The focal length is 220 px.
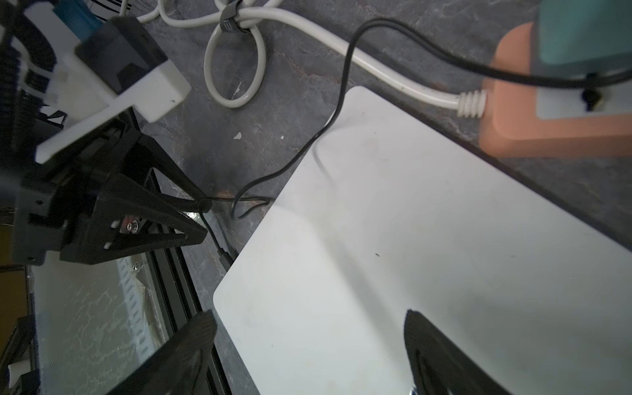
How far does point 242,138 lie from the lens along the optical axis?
0.220 meters

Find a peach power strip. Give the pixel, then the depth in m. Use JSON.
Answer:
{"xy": [547, 137], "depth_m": 0.092}

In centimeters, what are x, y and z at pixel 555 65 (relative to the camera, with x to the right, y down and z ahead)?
(9.2, -4.6, 8.2)

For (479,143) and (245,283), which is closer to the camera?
(479,143)

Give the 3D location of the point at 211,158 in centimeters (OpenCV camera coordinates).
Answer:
(-10.7, -3.9, 24.1)

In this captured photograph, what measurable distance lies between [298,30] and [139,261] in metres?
0.317

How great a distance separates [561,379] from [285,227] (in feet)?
0.513

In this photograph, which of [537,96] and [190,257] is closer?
[537,96]

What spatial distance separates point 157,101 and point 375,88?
14.0 cm

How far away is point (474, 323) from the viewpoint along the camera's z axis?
0.110 m

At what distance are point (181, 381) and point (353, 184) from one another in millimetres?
122

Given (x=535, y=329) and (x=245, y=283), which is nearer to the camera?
(x=535, y=329)

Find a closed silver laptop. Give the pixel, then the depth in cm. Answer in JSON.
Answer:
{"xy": [410, 256], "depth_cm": 12.6}

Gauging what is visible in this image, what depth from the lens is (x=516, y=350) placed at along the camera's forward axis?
0.334 feet

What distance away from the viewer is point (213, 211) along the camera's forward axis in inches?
9.12

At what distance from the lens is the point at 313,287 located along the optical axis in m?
0.154

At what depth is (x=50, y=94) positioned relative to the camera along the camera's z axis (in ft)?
0.392

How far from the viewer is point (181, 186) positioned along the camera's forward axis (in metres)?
0.206

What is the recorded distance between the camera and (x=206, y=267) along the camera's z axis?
0.752 feet
